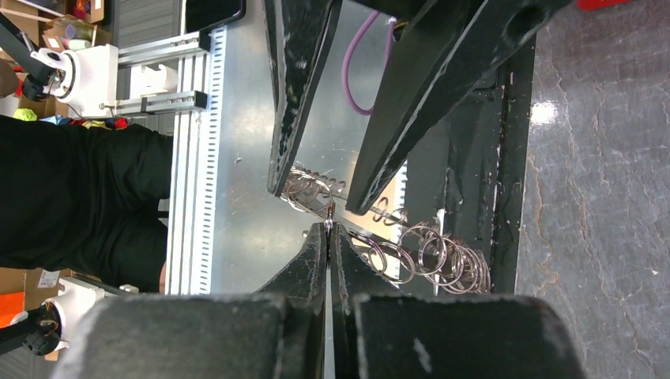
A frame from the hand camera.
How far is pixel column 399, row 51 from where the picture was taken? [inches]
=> 4.6 inches
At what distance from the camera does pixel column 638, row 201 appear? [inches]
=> 13.9 inches
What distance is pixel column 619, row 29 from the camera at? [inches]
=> 14.3 inches
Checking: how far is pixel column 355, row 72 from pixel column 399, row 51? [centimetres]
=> 40.5 centimetres
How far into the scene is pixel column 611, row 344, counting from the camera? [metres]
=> 0.363 metres
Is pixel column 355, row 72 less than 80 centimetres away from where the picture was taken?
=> yes
